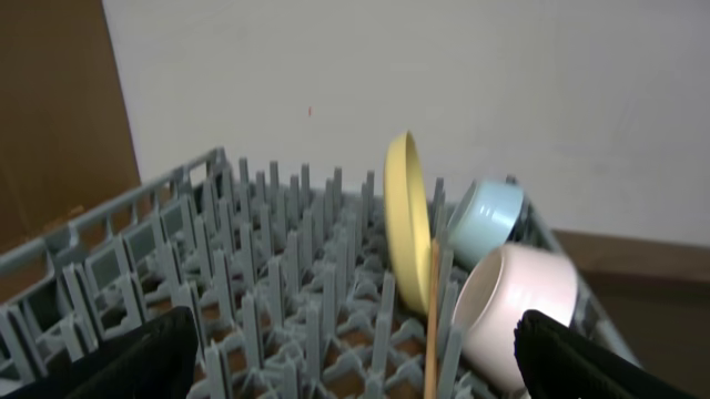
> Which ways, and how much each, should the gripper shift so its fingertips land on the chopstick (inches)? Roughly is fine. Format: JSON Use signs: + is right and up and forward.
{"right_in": 2, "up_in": -7, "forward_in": 5}
